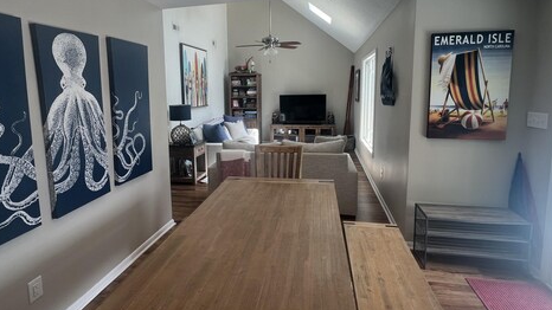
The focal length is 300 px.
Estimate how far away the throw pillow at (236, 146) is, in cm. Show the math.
Endpoints: (222, 144), (254, 146)
Real size ≈ 39.4 cm
Size in the image = √((254 − 222)² + (146 − 144)²) = 32 px
Distance from the camera = focal length × real size / size in the image = 300 × 39.4 / 32 = 369.4 cm
